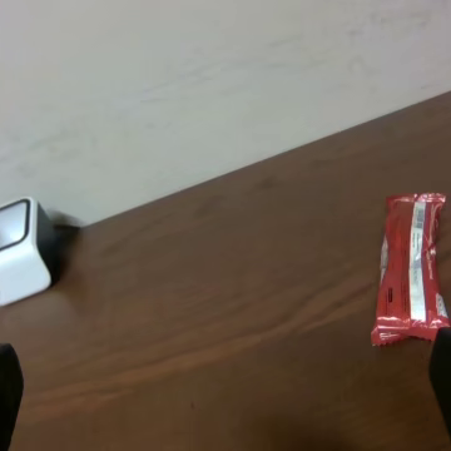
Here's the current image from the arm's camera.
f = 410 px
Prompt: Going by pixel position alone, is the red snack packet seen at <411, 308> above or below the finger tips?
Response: above

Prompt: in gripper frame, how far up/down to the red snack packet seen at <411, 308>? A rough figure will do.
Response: down 0.10 m

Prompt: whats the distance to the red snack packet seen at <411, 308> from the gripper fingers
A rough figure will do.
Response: 0.23 m

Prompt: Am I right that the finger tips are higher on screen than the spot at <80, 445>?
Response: yes

